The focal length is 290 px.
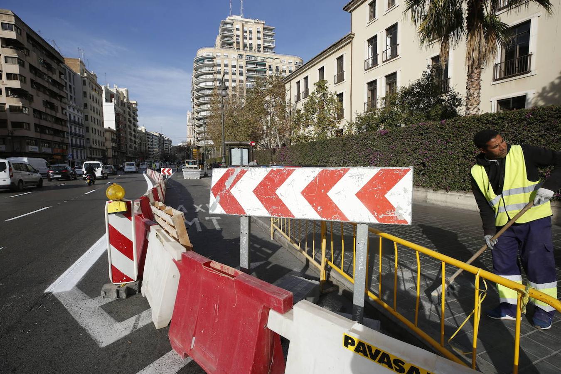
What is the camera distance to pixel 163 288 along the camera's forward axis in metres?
2.79

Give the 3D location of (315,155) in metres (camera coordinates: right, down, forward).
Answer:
(2.23, -2.02, 18.33)

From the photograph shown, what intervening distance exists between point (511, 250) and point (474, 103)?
8498 mm

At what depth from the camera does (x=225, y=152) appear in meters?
21.8

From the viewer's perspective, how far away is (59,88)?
57.8 m

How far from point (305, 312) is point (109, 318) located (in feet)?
8.18

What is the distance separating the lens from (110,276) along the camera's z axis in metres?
3.56

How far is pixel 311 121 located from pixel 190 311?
1922cm

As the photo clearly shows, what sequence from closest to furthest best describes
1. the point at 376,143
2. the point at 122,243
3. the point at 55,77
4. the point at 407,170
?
1. the point at 407,170
2. the point at 122,243
3. the point at 376,143
4. the point at 55,77

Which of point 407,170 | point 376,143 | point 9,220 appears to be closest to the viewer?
point 407,170

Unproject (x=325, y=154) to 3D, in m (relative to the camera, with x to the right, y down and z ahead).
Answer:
(2.67, -1.93, 16.88)

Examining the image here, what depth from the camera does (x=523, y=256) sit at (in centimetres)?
271

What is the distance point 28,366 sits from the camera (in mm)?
2324

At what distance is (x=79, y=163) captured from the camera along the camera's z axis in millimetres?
67250

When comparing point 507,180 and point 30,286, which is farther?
point 30,286

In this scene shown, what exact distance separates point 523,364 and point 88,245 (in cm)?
666

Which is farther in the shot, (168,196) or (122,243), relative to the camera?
(168,196)

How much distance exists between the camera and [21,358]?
7.95ft

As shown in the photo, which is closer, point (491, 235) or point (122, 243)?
point (491, 235)

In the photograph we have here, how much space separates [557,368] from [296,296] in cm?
219

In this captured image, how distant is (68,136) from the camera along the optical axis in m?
62.4

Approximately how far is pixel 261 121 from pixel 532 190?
28.5 meters

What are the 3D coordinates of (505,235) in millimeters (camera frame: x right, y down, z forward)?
(2209, 479, 2801)
